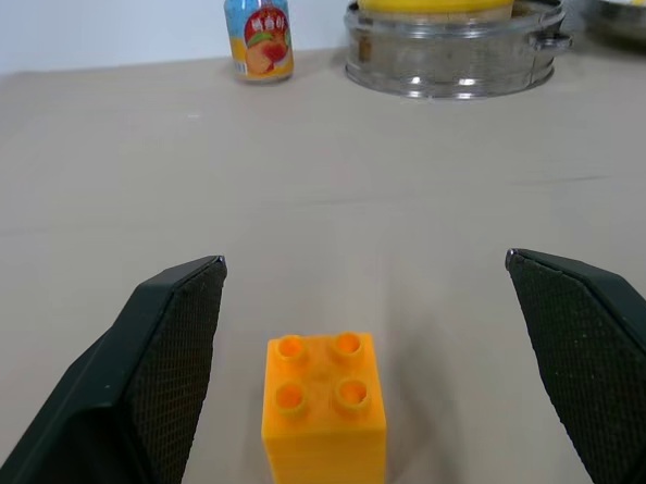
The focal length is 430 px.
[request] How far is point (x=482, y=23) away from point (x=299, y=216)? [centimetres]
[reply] Close to 24.7 centimetres.
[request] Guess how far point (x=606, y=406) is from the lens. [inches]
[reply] The depth is 2.6 inches.
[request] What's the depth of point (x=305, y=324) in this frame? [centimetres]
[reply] Roughly 17.7 centimetres.
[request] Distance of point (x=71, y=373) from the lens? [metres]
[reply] Roughly 0.061 metres from the viewpoint.
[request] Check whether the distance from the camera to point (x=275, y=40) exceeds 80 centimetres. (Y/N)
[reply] N
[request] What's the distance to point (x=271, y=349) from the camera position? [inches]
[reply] Looks like 5.1 inches.
